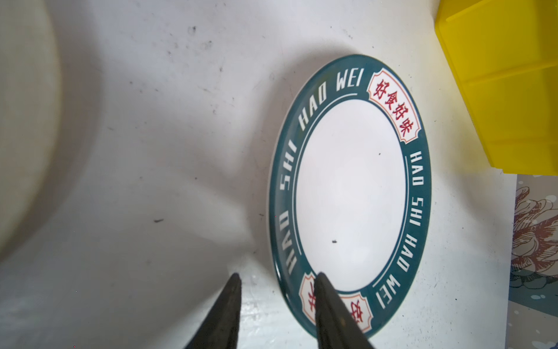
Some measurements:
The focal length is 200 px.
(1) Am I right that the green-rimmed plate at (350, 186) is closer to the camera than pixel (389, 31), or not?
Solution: yes
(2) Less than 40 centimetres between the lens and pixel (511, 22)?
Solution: yes
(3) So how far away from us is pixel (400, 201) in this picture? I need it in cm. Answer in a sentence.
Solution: Pixel (400, 201) lies at roughly 19.1 centimetres from the camera.
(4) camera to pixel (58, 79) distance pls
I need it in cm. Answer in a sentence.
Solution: Looking through the camera, pixel (58, 79) is about 6.3 centimetres away.
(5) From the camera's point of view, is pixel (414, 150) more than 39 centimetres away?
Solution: no
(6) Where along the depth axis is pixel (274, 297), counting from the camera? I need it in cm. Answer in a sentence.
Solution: Along the camera's viewing axis, pixel (274, 297) is 11.7 centimetres out.
